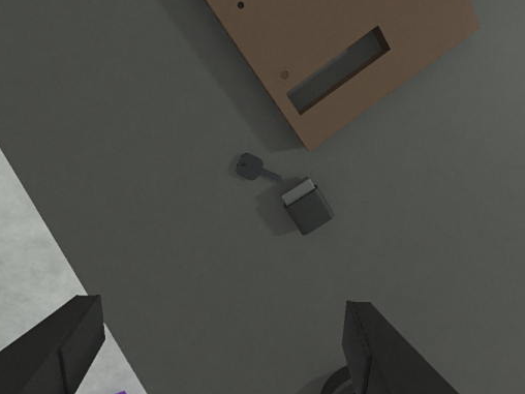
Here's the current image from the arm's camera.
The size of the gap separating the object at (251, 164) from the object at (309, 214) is 0.008 meters.
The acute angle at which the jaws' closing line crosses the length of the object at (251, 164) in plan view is 25 deg.
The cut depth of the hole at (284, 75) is 0.003 meters.
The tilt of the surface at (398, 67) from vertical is 90 deg.
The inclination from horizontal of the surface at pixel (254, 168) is 1 deg.
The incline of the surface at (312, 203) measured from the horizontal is 0 deg.
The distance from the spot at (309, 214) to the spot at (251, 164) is 0.070 meters.
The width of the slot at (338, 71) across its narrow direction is 0.022 meters.
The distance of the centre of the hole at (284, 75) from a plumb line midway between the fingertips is 0.093 meters.
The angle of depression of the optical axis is 66 deg.
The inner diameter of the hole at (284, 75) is 0.006 meters.
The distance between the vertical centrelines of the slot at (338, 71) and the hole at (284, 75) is 0.045 meters.
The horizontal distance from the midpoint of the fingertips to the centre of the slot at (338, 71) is 0.128 meters.
